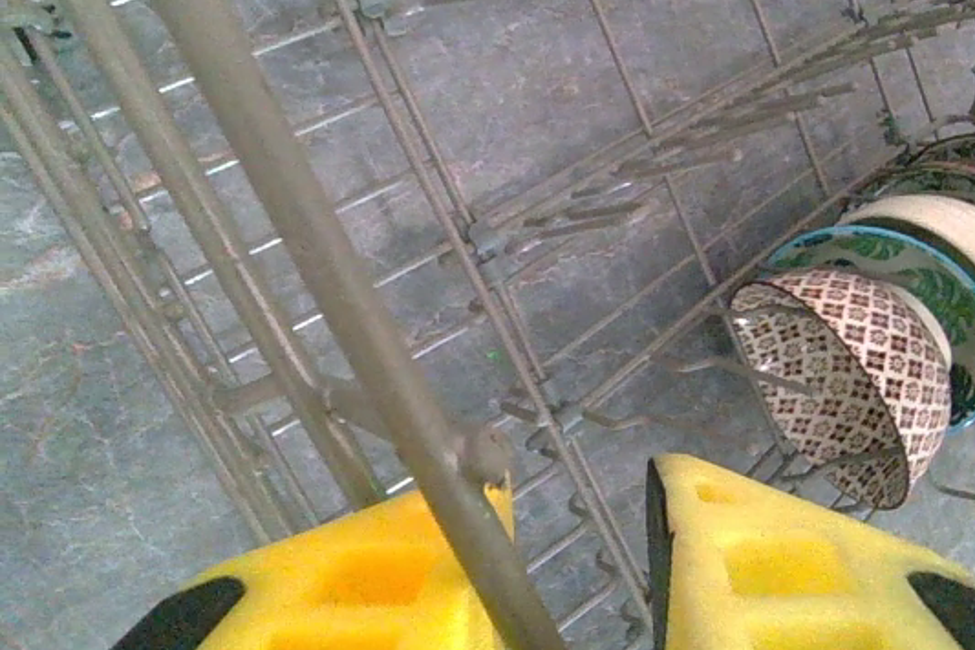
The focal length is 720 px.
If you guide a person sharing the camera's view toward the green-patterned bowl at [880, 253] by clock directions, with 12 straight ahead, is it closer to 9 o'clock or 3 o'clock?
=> 3 o'clock
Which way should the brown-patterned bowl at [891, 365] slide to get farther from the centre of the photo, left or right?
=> right
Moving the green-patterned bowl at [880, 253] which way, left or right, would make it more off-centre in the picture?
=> right
